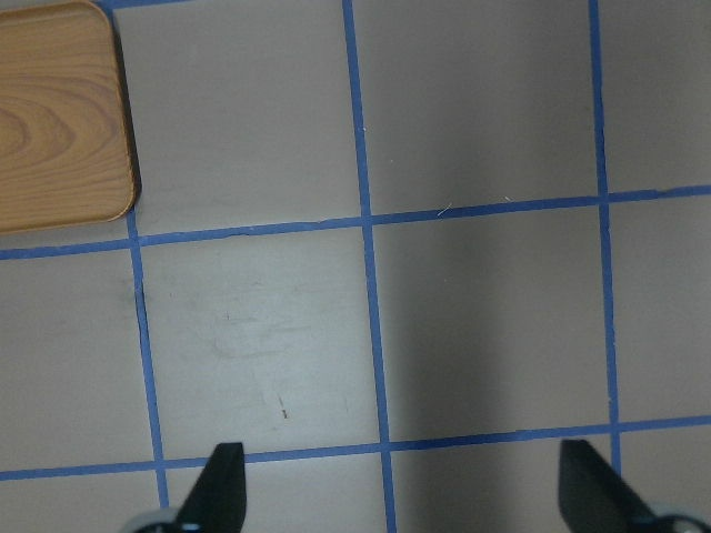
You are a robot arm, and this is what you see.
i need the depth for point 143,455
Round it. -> Depth: 22 inches.
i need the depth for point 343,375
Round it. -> Depth: 21 inches.
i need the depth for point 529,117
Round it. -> Depth: 20 inches.
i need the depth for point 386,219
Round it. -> Depth: 21 inches.
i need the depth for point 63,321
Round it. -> Depth: 21 inches.
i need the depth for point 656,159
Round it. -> Depth: 20 inches.
